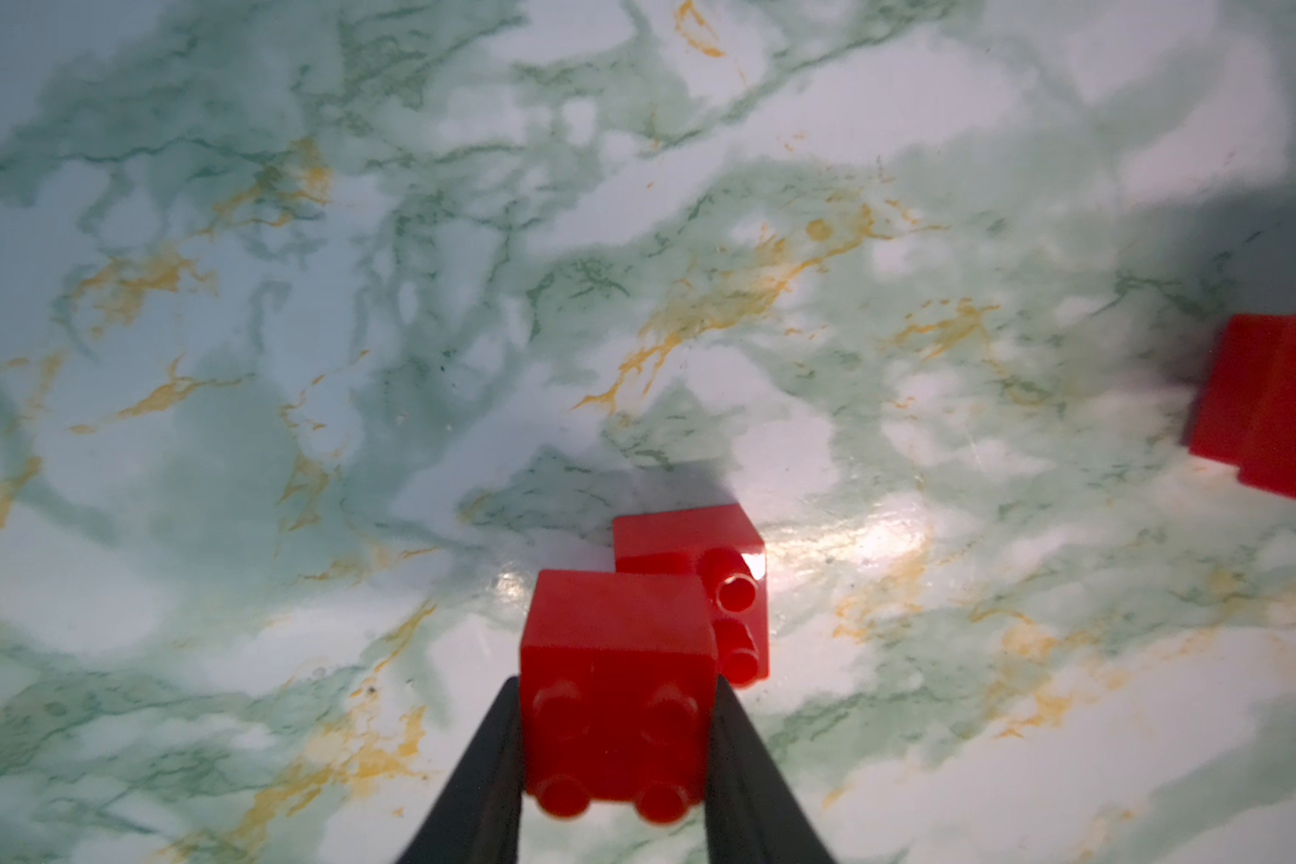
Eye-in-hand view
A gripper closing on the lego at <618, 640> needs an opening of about 0.032 m.
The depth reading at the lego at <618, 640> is 0.084 m.
